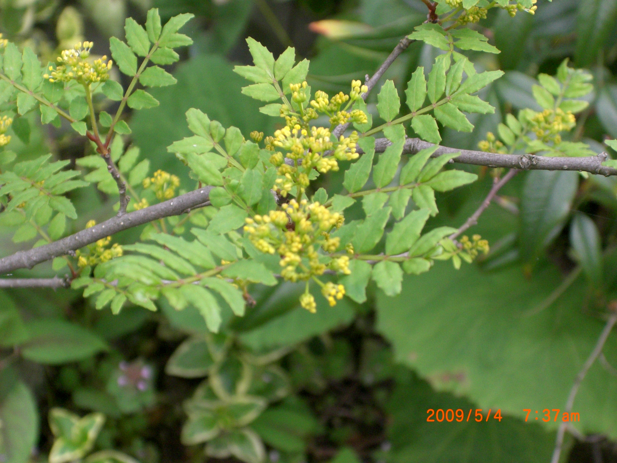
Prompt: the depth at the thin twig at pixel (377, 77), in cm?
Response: 20.5 cm.

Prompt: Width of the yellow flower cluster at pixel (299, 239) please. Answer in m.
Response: My estimate is 0.026 m.

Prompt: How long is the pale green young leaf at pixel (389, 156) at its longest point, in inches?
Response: Roughly 0.7 in.

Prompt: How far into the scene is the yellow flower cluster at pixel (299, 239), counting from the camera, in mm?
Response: I'd estimate 166 mm.

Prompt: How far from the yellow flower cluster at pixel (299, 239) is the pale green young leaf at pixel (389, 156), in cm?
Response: About 3.6 cm apart.

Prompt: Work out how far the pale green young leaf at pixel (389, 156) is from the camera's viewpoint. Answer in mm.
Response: It's 182 mm away.

